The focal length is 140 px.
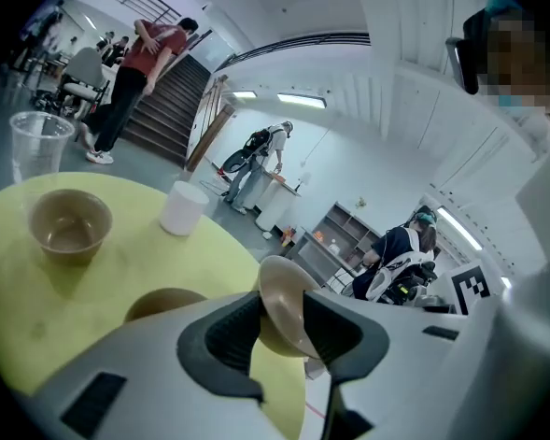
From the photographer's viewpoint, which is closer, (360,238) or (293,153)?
(360,238)

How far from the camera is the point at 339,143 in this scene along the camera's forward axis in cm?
213.2

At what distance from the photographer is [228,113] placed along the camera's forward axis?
6.352 feet

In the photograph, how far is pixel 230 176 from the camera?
345.7 cm

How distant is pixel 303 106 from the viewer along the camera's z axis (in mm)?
2704

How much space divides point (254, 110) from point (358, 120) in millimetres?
3017

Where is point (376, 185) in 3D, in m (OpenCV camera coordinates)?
(1.455, -0.509, 1.725)

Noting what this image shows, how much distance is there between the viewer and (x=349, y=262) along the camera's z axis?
168.9 cm

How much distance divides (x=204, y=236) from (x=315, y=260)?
6.072 ft

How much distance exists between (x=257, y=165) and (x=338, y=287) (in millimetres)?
1956

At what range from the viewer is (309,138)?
2.46 metres

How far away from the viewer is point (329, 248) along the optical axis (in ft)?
5.22

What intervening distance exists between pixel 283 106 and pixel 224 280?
408.9cm

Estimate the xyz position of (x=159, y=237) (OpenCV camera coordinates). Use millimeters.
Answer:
(-222, 33, 230)

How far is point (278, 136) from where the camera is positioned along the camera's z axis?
1888 mm

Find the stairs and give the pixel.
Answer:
[171,105]

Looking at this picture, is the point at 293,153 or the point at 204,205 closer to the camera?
the point at 204,205

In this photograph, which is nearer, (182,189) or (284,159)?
(182,189)
